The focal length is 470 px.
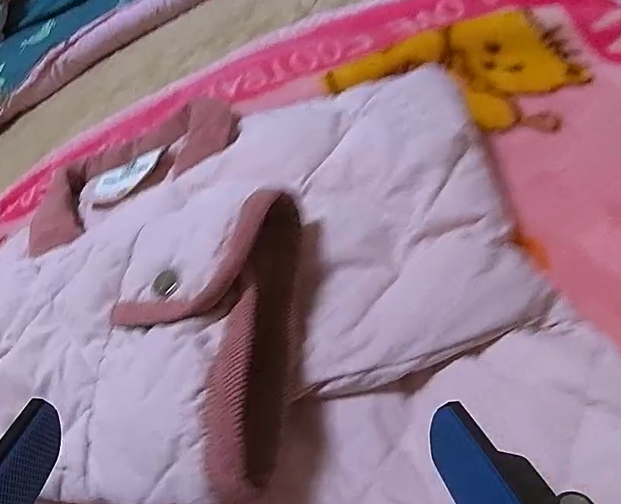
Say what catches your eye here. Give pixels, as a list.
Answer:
- dusky-rose cuff (250,357)

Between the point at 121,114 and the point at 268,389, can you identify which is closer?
the point at 268,389

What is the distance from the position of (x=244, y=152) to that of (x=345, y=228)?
0.10 metres

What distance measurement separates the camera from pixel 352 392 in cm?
19.2

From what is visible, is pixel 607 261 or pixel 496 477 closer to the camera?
pixel 496 477

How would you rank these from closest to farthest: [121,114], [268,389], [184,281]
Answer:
[268,389], [184,281], [121,114]

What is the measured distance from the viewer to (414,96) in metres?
0.27

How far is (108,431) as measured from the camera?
0.17m

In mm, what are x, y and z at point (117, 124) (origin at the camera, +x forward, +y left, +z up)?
(592, 264, 181)

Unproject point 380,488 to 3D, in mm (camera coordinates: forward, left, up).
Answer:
(160, -29, -89)

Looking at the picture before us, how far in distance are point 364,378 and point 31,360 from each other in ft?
0.59

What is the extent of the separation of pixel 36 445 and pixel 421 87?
0.27 meters

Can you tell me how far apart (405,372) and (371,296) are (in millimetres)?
38

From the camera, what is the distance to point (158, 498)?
0.15 m

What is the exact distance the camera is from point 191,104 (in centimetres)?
42.2

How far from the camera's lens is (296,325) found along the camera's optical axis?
0.658 feet

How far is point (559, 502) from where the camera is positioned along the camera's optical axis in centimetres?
6.9

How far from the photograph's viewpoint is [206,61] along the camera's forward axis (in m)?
0.67
